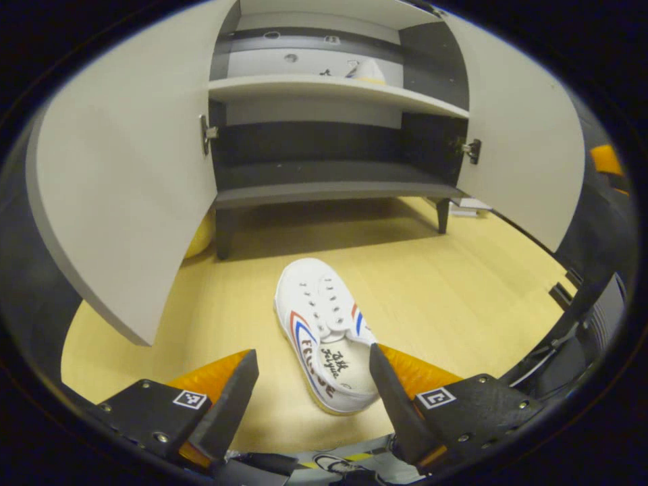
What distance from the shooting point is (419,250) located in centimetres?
39.0

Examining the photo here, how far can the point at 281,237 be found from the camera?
1.375 ft

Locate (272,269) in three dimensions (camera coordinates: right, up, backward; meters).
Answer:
(-0.084, -0.050, -0.344)

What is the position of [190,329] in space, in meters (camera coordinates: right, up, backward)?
(-0.182, -0.135, -0.231)

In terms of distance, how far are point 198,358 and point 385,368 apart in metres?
0.223

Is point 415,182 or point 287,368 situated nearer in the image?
point 287,368

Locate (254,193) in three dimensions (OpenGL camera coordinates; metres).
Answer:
(-0.100, 0.082, -0.294)

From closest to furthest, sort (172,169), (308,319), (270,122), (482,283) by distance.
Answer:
(172,169) < (308,319) < (482,283) < (270,122)

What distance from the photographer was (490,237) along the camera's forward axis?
0.423m

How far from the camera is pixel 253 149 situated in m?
0.458

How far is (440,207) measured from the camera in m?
0.412

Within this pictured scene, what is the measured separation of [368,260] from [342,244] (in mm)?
64

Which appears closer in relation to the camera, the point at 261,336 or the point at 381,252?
the point at 261,336

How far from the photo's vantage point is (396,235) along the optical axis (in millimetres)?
432

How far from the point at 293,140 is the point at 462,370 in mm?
598

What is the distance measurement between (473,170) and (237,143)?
1.722 feet

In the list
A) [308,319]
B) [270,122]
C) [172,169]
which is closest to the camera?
[172,169]

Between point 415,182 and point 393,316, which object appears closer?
point 393,316

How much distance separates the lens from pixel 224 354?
0.684ft

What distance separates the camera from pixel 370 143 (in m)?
0.519

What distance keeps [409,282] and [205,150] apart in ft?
1.201

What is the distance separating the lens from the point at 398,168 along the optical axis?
475 mm

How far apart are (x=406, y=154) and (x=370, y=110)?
0.173m
